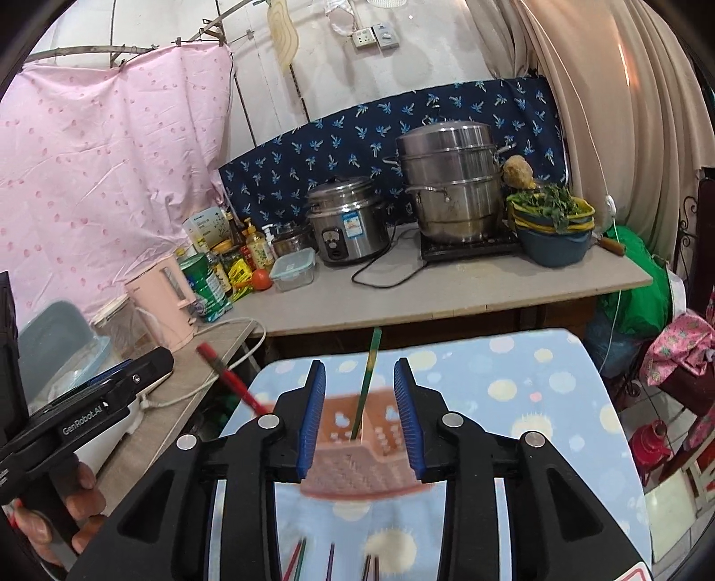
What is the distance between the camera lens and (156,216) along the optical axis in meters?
0.781

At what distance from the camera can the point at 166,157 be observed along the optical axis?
30.37 inches

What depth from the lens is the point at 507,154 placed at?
2.576ft

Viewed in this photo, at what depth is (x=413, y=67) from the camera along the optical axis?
2.652ft

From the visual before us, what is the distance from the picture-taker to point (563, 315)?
2.015 feet

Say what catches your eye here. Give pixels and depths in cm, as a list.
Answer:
- pink two-compartment holder (358, 465): 24.4 cm
- red chopstick (228, 376): 27.8 cm
- green chopstick (368, 379): 26.4 cm

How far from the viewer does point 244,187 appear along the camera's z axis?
1.117m

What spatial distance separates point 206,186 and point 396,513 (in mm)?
1282

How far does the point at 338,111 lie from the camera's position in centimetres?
86.7

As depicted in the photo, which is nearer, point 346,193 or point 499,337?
point 499,337

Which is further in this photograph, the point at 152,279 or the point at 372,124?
the point at 372,124

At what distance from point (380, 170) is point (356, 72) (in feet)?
1.549

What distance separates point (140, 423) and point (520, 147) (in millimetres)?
1377

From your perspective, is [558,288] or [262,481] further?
[558,288]

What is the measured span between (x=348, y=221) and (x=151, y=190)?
76.0 centimetres

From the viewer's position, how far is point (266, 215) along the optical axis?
1195mm

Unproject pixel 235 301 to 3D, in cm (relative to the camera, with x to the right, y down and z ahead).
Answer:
(-43.8, 0.5, 91.5)

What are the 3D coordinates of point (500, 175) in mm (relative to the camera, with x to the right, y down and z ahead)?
(383, -339, 626)
